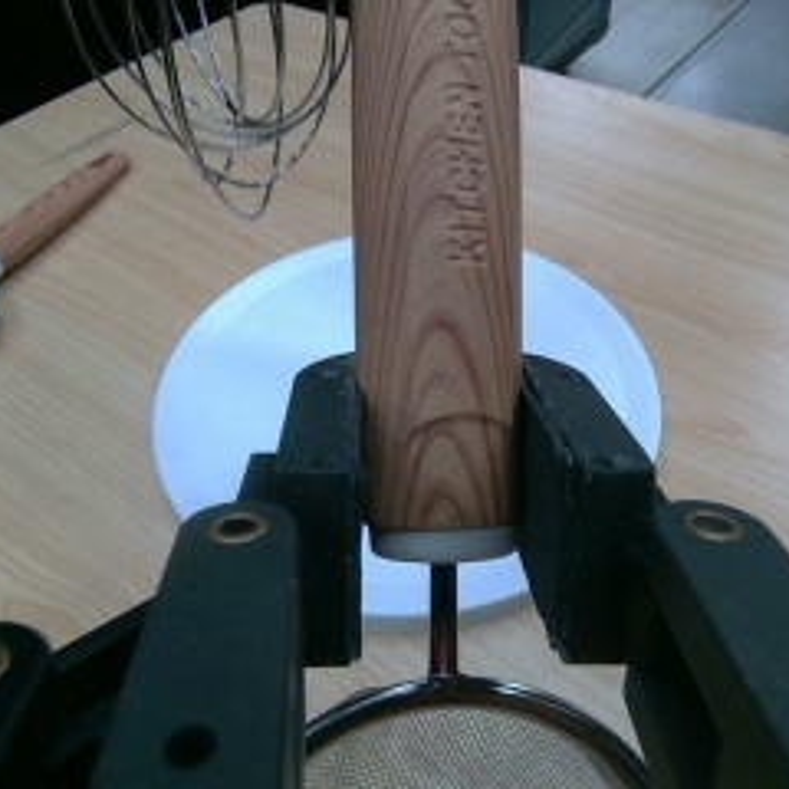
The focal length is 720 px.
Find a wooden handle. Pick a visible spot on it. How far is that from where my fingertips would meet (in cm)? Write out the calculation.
Where the fingertips would meet: pixel (449, 436), depth ≈ 11.2 cm
Wooden handle: pixel (435, 47), depth ≈ 9.3 cm
Ahead = object depth - fingertip depth = 9.3 - 11.2 = -1.9 cm
Right of the fingertips ≈ -0.3 cm
Down from the fingertips ≈ -5.2 cm
Straight-line distance = √(ahead² + right² + down²) = √((-1.9)² + (-0.3)² + (-5.2)²) = 5.5 cm
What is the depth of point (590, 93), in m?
0.48
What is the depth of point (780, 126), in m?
1.72
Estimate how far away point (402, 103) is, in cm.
9.4
